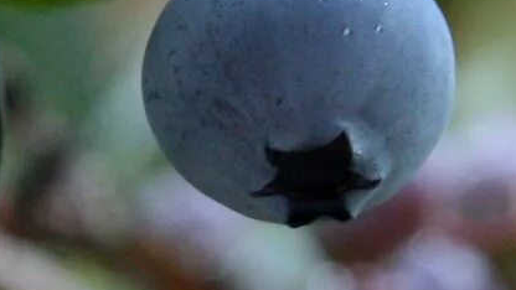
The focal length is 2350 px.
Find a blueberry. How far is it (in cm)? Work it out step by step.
Location: (299, 77)
Edge pixels: (144, 96), (452, 62)
Span in the image = sqrt((452 - 144)**2 + (96 - 62)**2) = 310 px
Real span ~ 1.4 cm
Depth = focal length * real span / span in the image = 2350 * 1.4 / 310 = 10.6 cm
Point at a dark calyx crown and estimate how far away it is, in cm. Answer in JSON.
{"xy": [315, 181], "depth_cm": 10.8}
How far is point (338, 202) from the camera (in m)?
0.110
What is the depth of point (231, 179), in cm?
11.1
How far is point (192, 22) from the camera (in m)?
0.111
